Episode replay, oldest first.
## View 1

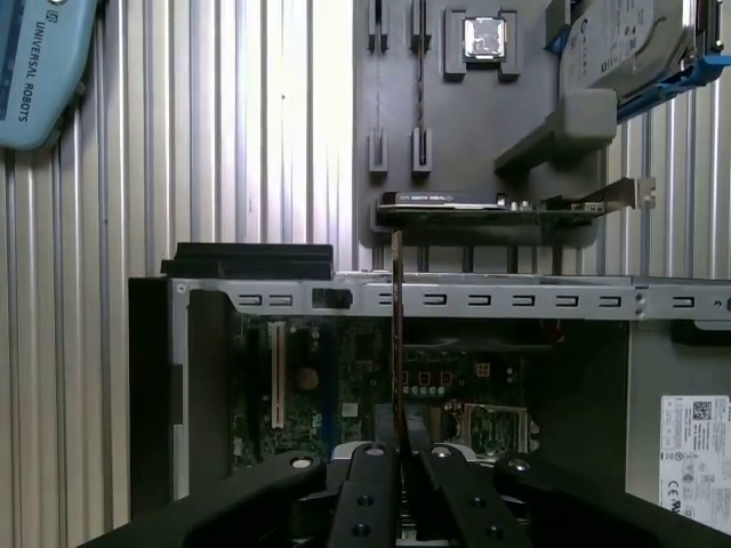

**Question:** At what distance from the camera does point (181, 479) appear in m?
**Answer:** 0.230 meters.

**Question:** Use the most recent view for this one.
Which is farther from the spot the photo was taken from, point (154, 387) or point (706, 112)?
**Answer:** Point (706, 112).

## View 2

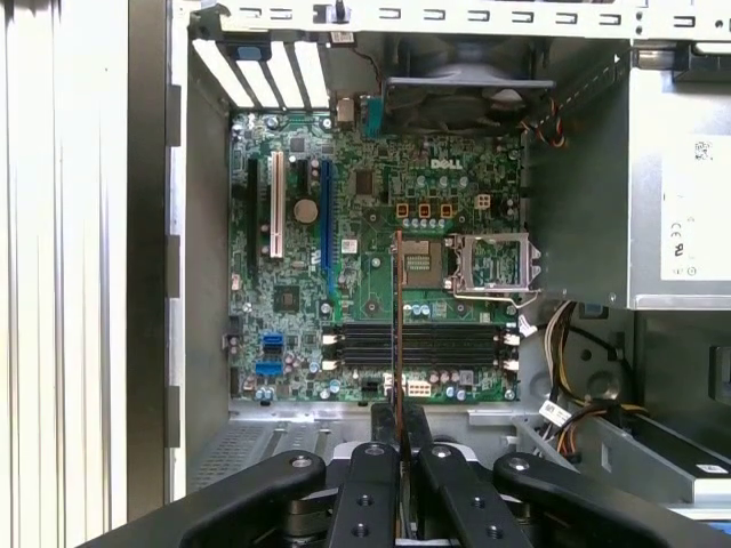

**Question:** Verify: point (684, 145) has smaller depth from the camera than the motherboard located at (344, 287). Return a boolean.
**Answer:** True

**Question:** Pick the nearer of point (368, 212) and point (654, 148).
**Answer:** Point (654, 148).

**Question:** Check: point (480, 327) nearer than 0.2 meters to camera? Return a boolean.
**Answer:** False

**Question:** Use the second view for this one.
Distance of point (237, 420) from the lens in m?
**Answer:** 0.389 meters.

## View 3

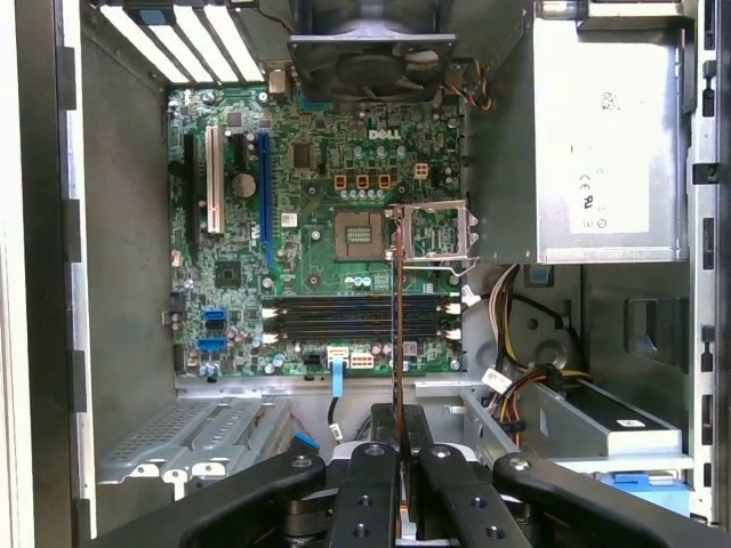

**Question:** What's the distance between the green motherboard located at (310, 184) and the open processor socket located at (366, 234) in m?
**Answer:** 0.063 meters.

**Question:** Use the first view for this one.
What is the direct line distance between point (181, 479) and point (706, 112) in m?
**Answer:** 0.495 meters.

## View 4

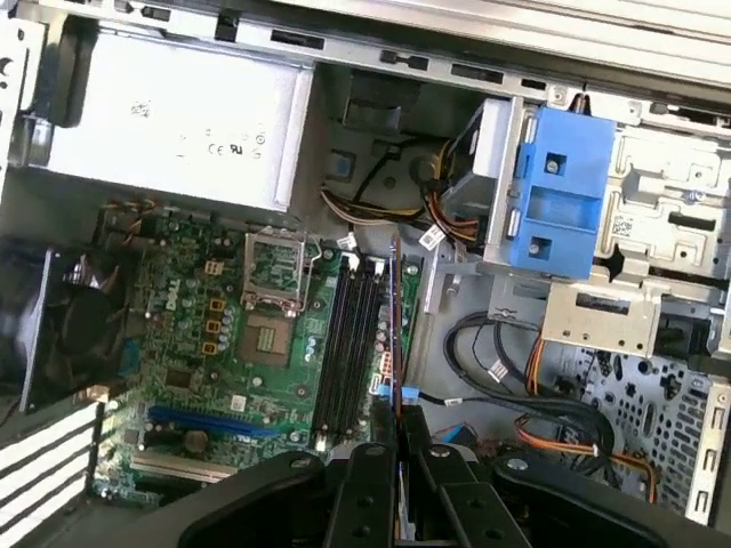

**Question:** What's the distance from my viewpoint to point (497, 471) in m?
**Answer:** 0.104 meters.

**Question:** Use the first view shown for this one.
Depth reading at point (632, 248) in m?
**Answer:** 0.395 meters.

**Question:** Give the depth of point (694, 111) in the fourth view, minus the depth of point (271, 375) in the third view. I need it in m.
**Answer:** -0.151 meters.

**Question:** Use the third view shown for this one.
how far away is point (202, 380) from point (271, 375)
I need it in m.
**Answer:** 0.062 meters.

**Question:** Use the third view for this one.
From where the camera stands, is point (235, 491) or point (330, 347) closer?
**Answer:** Point (235, 491).

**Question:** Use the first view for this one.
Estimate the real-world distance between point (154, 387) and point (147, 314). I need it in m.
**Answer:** 0.037 meters.

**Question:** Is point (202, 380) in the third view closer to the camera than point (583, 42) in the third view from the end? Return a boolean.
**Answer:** False

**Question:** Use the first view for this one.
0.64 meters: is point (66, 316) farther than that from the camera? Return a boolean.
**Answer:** False

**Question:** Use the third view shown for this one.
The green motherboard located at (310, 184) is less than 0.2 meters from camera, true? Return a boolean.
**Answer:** False

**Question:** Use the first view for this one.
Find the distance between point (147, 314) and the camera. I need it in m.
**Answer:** 0.222 meters.

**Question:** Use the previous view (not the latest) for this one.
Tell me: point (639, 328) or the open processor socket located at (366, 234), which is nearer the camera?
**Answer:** Point (639, 328).

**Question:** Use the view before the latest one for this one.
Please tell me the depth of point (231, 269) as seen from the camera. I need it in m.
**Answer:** 0.377 meters.

